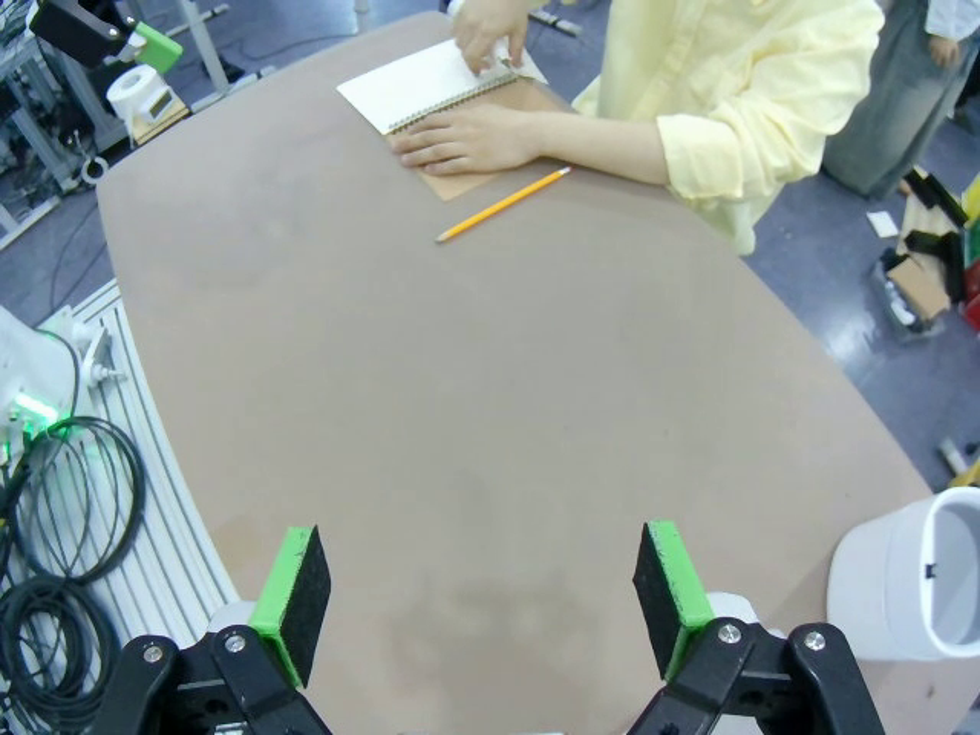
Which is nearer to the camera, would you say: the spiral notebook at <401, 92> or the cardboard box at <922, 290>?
spiral notebook
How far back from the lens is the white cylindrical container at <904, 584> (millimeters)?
306
